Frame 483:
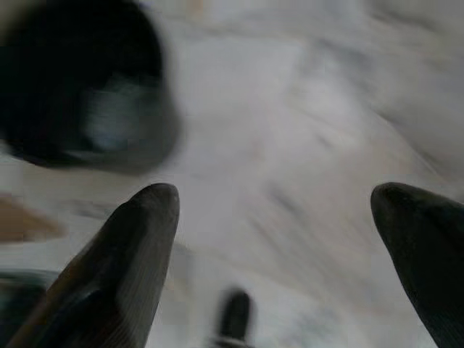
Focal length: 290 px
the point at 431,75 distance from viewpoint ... 873 mm
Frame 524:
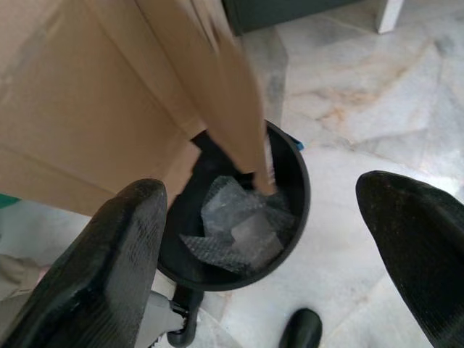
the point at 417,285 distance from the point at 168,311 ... 576 mm
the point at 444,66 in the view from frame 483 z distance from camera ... 869 mm
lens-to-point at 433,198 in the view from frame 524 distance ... 70 mm
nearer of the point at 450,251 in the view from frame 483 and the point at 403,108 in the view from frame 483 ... the point at 450,251 in the view from frame 483
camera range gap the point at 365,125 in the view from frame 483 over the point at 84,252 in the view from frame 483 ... 817 mm
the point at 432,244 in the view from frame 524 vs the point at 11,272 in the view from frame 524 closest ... the point at 432,244 in the view from frame 524
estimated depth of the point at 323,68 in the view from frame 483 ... 886 mm
